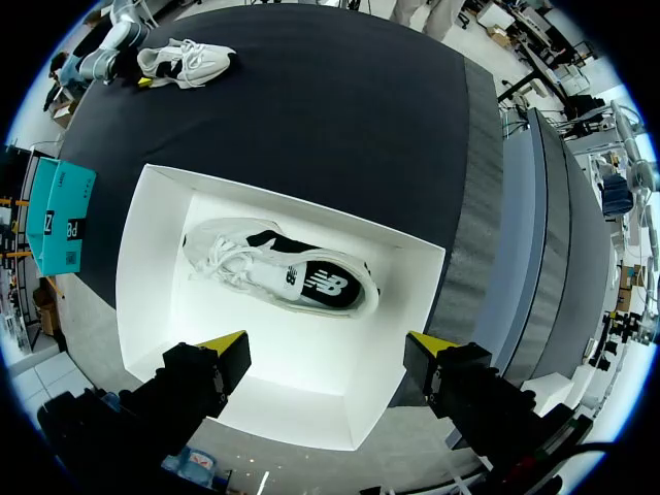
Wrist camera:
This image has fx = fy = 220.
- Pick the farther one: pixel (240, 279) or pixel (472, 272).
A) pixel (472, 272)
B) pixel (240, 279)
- A
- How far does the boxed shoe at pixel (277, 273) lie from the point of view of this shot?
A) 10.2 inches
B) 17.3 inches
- A
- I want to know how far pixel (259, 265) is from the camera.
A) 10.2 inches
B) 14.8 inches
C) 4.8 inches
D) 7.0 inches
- A
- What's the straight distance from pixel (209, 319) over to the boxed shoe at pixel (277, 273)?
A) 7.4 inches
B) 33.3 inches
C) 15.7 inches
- A
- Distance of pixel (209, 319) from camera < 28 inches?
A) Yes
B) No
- A
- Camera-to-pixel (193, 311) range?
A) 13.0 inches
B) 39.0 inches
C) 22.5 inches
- A
